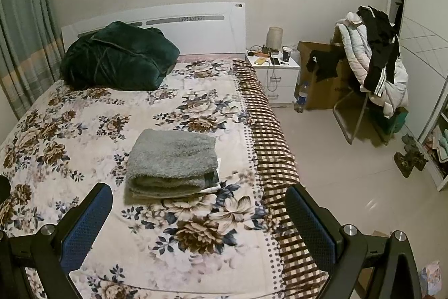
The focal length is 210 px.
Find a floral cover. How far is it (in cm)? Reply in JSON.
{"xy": [204, 264], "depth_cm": 54.1}
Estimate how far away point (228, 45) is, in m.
1.874
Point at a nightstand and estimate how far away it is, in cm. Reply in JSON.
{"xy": [283, 79], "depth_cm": 176.7}
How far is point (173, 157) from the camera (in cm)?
69.6
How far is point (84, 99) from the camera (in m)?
1.316
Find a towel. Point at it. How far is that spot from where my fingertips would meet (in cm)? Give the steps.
Where the fingertips would meet: at (199, 181), depth ≈ 12.9 cm
Towel: at (168, 163), depth ≈ 67.2 cm
Forward = object depth − fingertip depth = 67.2 − 12.9 = 54.3 cm
Right of the fingertips ≈ -9.7 cm
Down from the fingertips ≈ 9.2 cm
Distance = √(forward² + right² + down²) = √(54.3² + (-9.7)² + 9.2²) = 55.9 cm
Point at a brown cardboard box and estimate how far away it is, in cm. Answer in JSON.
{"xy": [326, 92], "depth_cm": 175.6}
